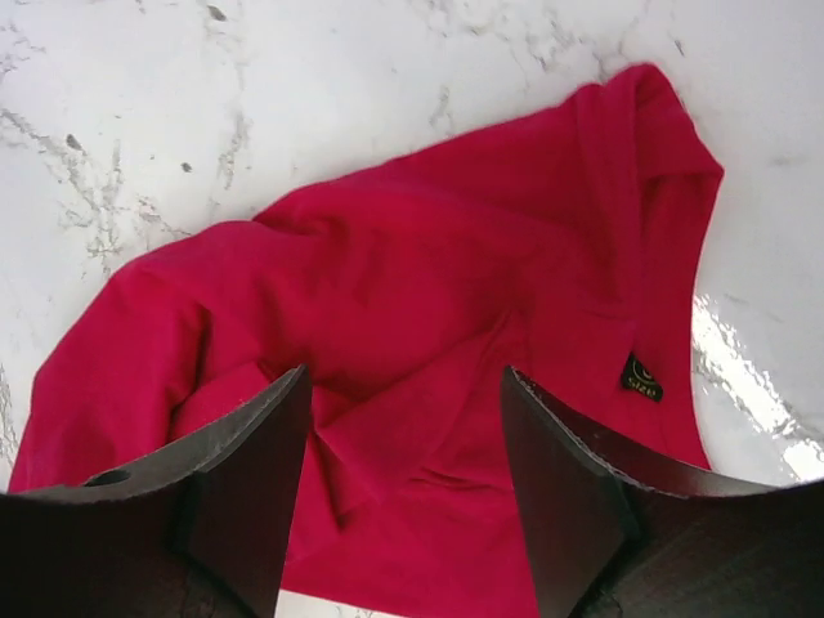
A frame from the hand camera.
* **tool tip to the small dark neck label along axis:** 21 millimetres.
